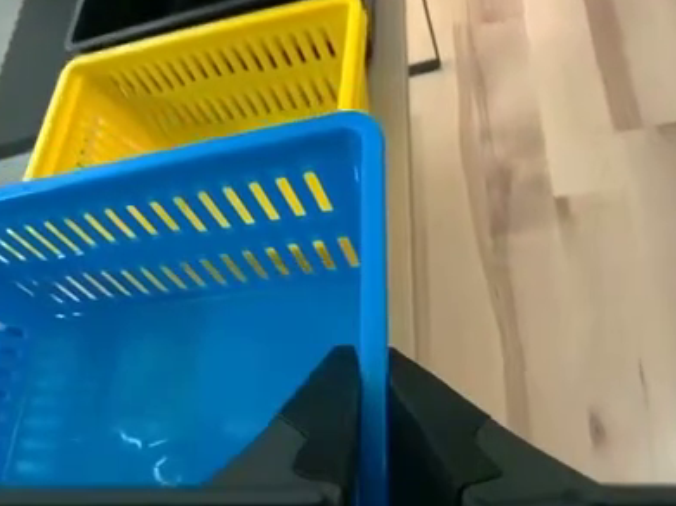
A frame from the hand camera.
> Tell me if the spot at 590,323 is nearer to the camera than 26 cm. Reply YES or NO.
NO
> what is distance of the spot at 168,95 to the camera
I'd estimate 27.7 cm.
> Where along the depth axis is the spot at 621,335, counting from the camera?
It's roughly 33.8 cm from the lens.
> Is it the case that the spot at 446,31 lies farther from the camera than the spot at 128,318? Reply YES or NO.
YES
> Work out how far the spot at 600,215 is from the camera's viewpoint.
Estimated at 37.2 cm.
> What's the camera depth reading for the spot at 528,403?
That's 33.8 cm.
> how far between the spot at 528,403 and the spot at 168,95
Approximately 26.7 cm.
